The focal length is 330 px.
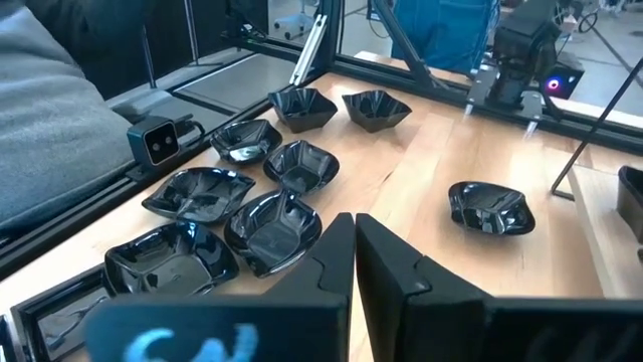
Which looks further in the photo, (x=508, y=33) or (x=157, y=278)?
(x=508, y=33)

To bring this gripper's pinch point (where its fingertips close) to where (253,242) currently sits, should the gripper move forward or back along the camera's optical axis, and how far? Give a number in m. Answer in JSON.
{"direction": "forward", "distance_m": 0.187}

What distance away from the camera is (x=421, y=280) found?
0.212 feet

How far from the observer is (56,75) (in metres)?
0.494

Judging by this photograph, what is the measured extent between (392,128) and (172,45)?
241.7 centimetres

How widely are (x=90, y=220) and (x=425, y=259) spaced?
14.17 inches

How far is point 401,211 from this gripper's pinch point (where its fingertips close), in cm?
28.3

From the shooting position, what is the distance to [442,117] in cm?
57.3

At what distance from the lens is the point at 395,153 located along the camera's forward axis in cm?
47.2

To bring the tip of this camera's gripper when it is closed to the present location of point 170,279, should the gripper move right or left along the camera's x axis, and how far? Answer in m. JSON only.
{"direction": "left", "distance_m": 0.131}

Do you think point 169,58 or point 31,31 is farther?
point 169,58

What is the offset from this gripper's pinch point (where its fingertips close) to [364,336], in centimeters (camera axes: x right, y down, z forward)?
(2.5, 10.5, 15.0)

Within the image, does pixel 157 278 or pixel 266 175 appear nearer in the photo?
pixel 157 278

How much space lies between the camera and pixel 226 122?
1.600ft

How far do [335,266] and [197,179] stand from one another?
312mm

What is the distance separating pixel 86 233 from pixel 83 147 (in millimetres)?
245

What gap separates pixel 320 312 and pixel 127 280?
275 mm

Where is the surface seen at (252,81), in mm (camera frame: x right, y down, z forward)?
(-513, -762, 2533)

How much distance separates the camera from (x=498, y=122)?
57.5 cm

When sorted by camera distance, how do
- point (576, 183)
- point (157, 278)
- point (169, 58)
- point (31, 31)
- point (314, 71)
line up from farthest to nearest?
point (169, 58) → point (314, 71) → point (31, 31) → point (576, 183) → point (157, 278)

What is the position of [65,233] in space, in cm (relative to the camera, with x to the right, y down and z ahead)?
(-24.3, 5.1, 31.1)

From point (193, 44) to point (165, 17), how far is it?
328 mm

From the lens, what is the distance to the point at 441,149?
489mm

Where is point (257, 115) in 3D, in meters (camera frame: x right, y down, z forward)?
(-0.098, -0.105, 0.526)

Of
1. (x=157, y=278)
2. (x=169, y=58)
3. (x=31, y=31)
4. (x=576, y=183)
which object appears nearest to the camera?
(x=157, y=278)

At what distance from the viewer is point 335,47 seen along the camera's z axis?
671 millimetres

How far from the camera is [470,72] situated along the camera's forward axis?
695 mm
